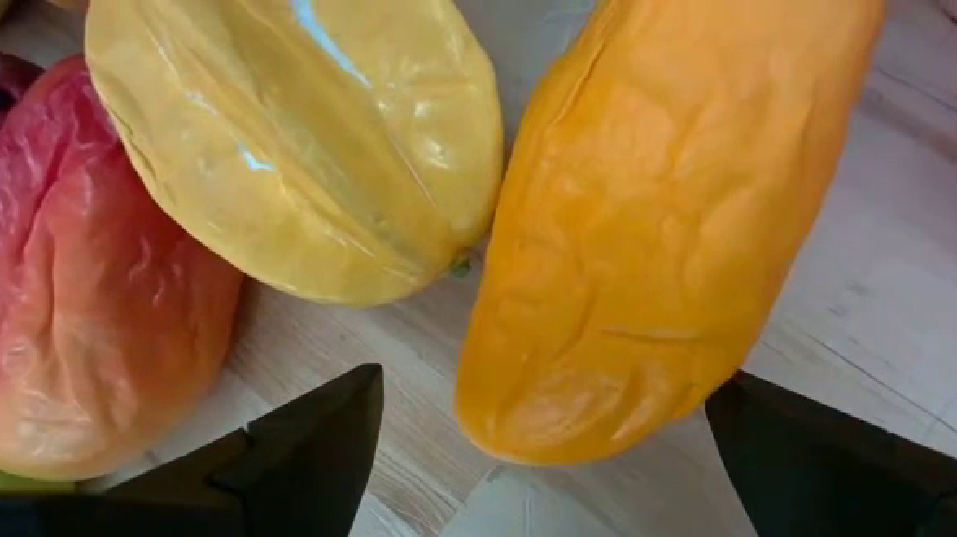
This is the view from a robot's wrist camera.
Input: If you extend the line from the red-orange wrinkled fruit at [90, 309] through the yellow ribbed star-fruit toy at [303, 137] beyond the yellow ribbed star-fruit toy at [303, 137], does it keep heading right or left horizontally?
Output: right
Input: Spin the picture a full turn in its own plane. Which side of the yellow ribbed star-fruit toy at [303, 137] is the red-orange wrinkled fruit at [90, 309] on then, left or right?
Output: left
